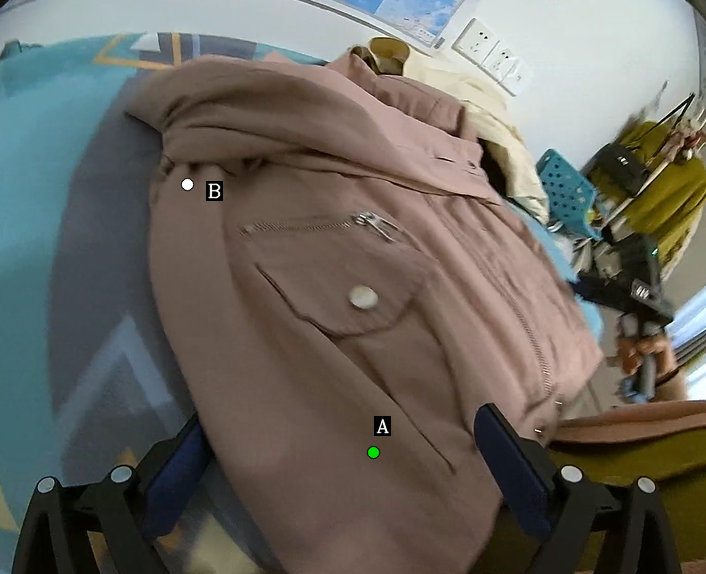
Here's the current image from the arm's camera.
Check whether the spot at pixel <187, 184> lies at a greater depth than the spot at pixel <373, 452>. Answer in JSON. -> {"result": true}
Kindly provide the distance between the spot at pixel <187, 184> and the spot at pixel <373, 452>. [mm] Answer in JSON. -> {"result_mm": 163}
